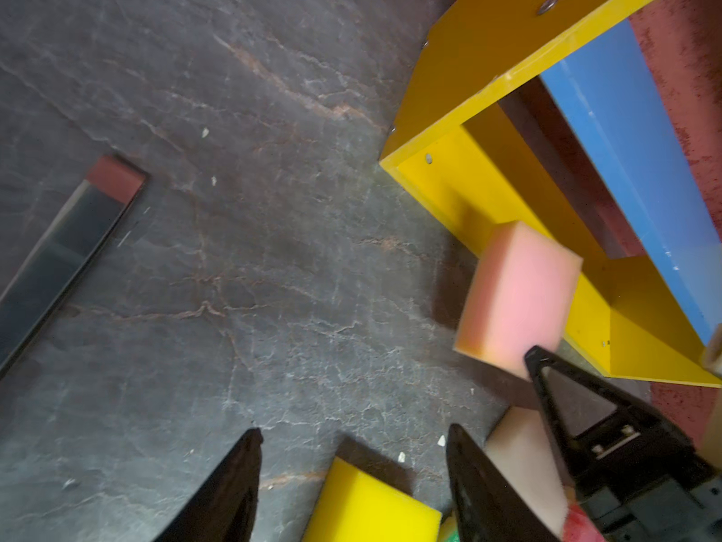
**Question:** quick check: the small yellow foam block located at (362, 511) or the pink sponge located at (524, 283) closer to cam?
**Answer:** The small yellow foam block is in front.

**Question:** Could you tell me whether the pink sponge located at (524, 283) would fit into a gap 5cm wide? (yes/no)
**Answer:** No

